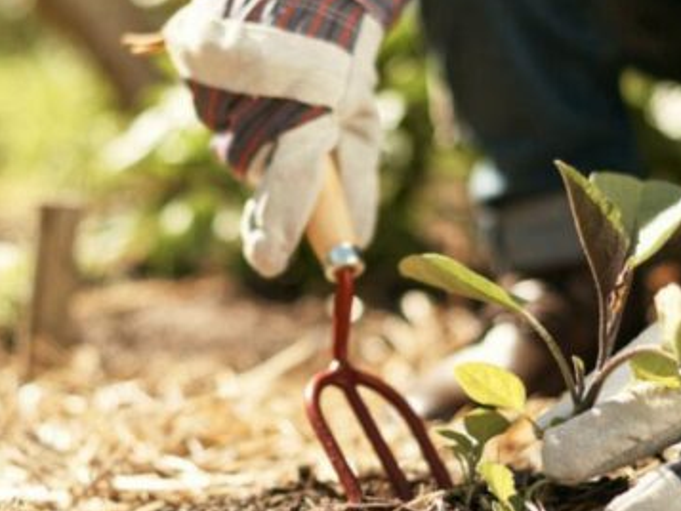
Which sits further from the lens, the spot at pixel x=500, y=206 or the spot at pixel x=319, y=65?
The spot at pixel x=500, y=206.

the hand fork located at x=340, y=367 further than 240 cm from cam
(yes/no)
No.

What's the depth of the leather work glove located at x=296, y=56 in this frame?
About 102.2 cm.

